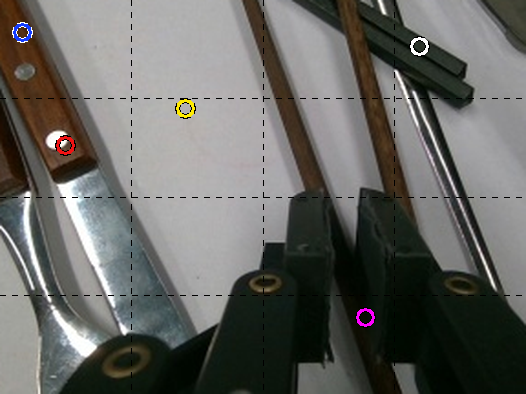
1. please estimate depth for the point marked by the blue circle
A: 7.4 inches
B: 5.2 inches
B
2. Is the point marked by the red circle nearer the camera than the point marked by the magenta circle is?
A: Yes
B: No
B
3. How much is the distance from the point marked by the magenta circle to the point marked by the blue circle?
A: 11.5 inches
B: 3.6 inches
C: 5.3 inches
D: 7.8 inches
C
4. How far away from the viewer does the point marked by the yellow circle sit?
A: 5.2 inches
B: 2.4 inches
A
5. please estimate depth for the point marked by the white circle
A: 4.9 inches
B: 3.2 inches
A
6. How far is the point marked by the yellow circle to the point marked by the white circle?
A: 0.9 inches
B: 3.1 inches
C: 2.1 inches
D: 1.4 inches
B
